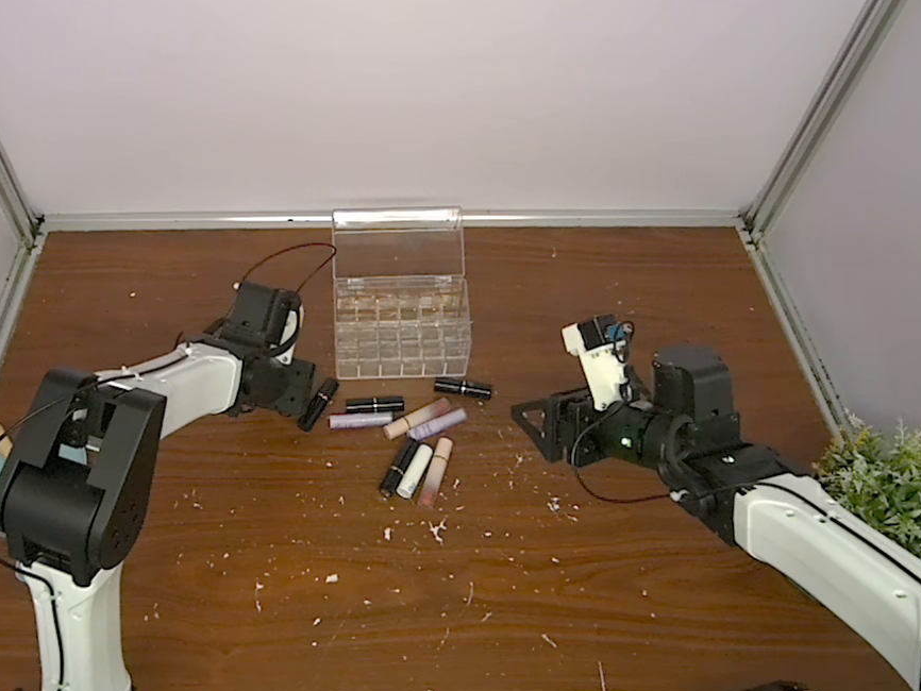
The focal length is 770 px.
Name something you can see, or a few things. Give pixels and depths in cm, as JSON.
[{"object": "black lipstick", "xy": [406, 447], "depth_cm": 96.7}, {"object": "potted green plant", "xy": [917, 487], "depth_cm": 74.7}, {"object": "black lipstick", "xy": [444, 383], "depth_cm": 103.0}, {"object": "peach lip gloss tube", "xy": [397, 427], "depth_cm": 98.4}, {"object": "lilac lip tube", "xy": [450, 419], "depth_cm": 99.1}, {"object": "white lip balm tube", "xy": [418, 460], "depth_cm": 95.3}]
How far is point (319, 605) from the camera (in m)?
0.86
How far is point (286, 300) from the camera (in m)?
0.86
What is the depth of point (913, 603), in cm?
46.9
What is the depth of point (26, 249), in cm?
126.6
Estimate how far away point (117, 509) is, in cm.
52.7
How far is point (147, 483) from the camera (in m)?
0.57
